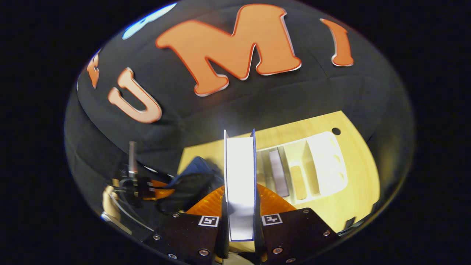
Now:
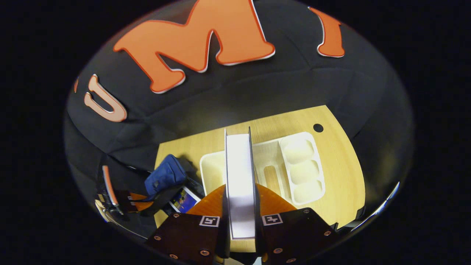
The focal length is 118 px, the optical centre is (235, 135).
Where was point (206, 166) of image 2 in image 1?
hidden
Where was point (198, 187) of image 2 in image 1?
hidden
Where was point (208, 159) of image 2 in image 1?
hidden
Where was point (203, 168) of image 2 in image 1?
hidden
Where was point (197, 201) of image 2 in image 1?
hidden
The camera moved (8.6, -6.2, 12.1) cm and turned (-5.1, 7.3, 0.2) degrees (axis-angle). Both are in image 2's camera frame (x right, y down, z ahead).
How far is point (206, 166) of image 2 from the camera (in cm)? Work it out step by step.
Match in image 1: hidden, so can't triangulate
Estimated depth: about 36.6 cm
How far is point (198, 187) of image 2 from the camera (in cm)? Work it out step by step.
Match in image 1: hidden, so can't triangulate
Estimated depth: about 42.9 cm
